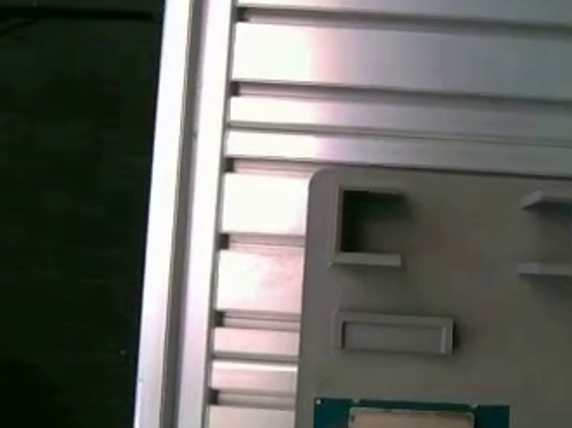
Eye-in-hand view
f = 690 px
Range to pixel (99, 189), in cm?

Approx. 125.1 cm

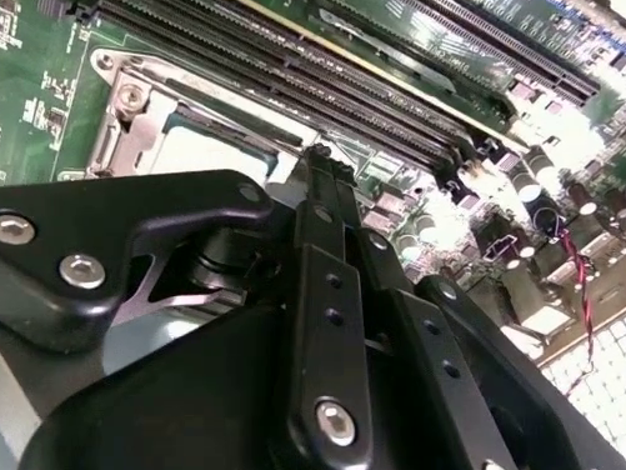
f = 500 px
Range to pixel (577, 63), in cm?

Approx. 16.6 cm

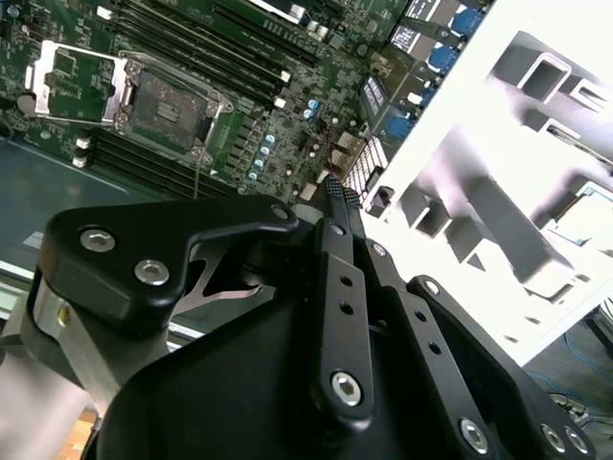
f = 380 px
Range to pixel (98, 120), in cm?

Approx. 34.5 cm

